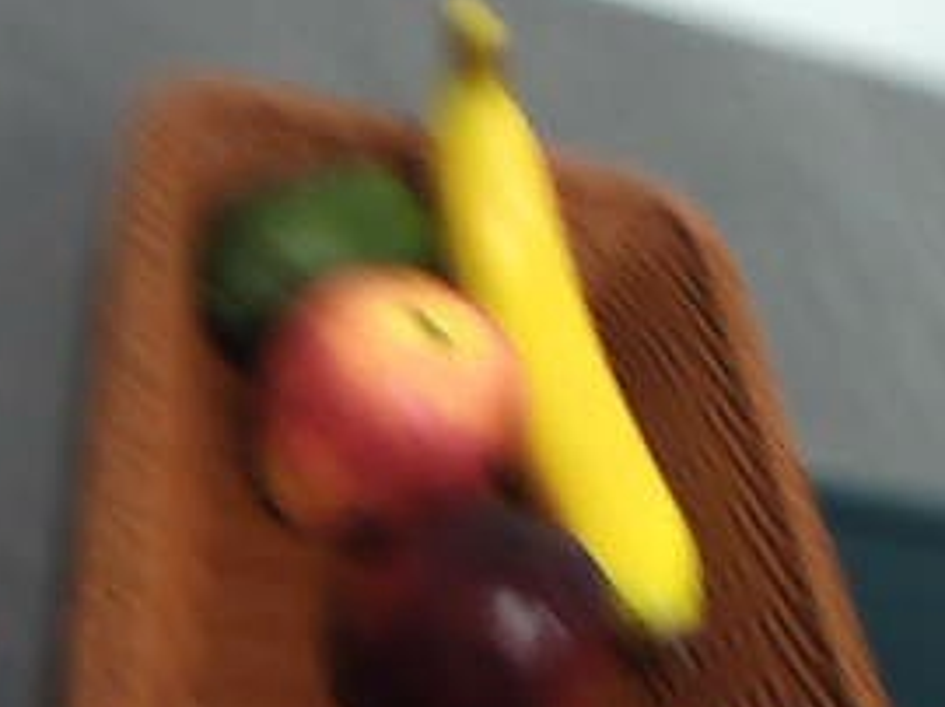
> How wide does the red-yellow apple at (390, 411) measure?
2.7 inches
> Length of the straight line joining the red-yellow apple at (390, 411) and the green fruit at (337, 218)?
3.3 inches
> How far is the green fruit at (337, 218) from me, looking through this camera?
17.9 inches
